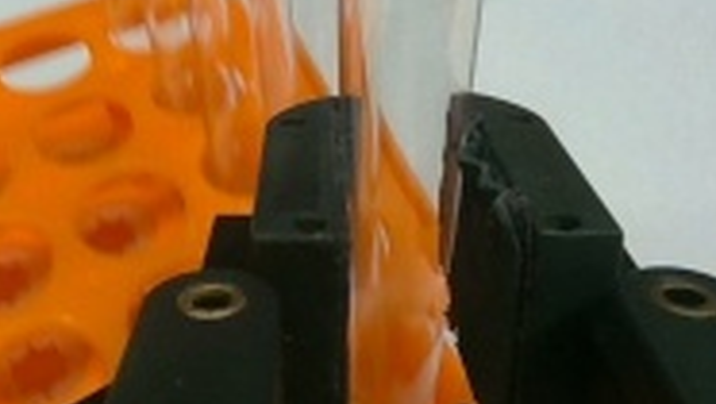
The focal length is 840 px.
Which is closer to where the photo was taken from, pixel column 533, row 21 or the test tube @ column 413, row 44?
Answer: Looks like the test tube @ column 413, row 44.
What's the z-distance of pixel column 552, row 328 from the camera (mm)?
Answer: Close to 78 mm.
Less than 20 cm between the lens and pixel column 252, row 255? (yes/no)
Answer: Yes.
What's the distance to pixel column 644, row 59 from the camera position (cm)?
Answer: Around 23.7 cm.
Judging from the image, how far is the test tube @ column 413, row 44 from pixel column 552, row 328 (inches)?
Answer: Around 1.1 in.
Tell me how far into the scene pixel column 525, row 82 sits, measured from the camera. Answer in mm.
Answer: 231 mm, roughly.
